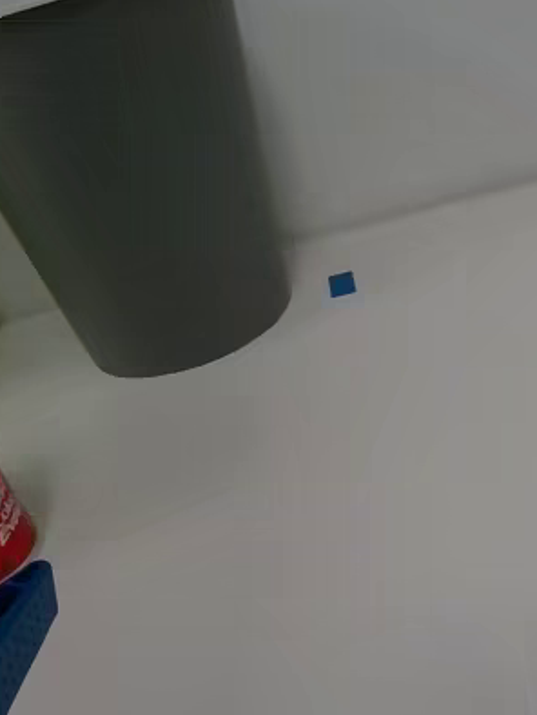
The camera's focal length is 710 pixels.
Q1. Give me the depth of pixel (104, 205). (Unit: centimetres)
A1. 41.9 cm

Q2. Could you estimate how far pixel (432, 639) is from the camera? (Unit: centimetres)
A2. 25.5 cm

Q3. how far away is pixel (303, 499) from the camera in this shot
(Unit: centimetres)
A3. 34.0 cm

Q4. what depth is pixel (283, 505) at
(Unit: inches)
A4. 13.4 in

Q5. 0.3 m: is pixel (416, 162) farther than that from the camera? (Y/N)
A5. Y

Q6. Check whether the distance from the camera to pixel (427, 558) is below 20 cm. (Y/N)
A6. N

